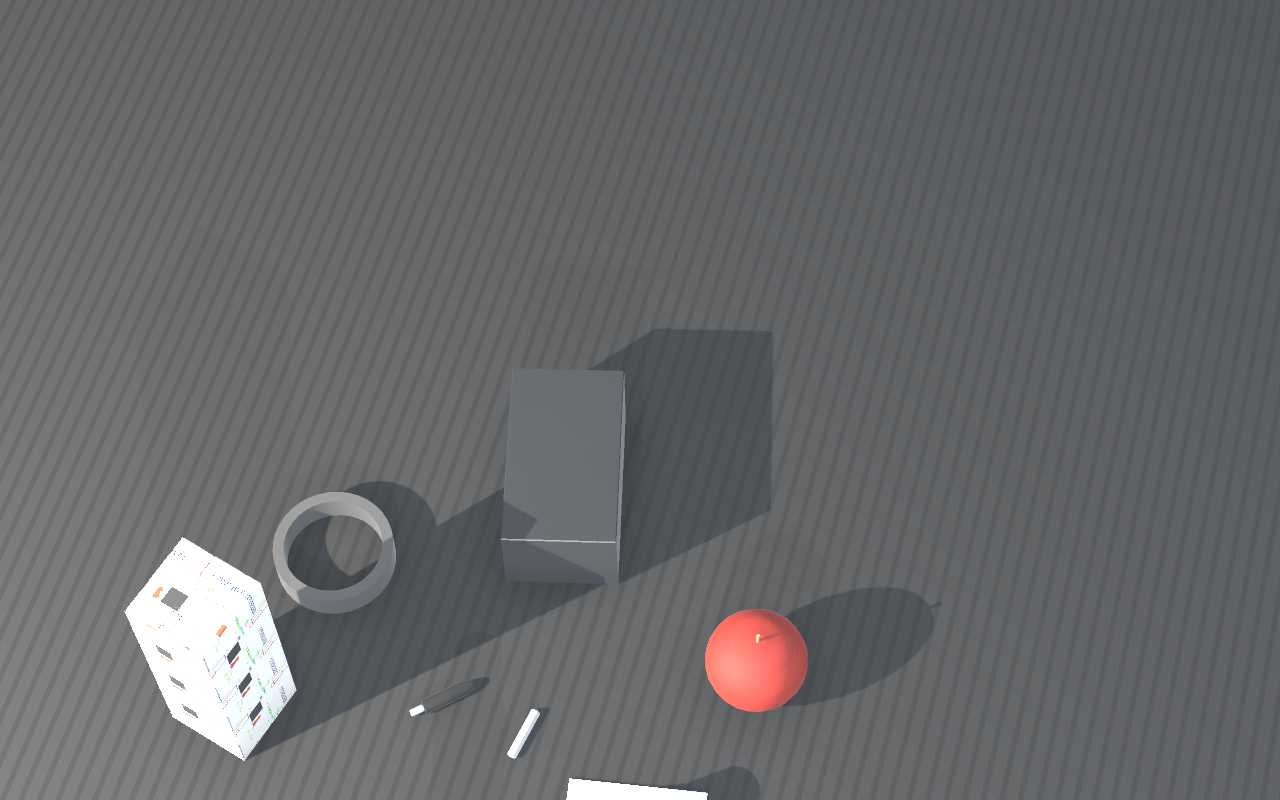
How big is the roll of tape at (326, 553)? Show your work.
Actual size ≈ 9.2 cm
Edge pixels: (275, 565), (393, 539)
Apparent size = √((393 - 275)² + (565 - 539)²) = 121 px
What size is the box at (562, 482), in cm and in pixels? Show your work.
Actual size ≈ 16.3 cm
Edge pixels: (558, 581), (568, 369)
Apparent size = √((568 - 558)² + (581 - 369)²) = 212 px
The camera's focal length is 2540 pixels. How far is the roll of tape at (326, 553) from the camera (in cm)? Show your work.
Distance from the camera = focal length × actual size / apparent size = 2540 × 9.2 / 121 = 193.1 cm
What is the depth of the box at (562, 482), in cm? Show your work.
Distance from the camera = focal length × actual size / apparent size = 2540 × 16.3 / 212 = 195.3 cm
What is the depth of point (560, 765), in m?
1.890
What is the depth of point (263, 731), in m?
1.900
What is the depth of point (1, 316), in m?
2.084
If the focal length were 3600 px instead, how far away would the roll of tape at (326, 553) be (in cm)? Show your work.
Distance from the camera = focal length × actual size / apparent size = 3600 × 9.2 / 121 = 273.7 cm
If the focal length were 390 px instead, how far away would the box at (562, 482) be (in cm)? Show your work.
Distance from the camera = focal length × actual size / apparent size = 390 × 16.3 / 212 = 30.0 cm
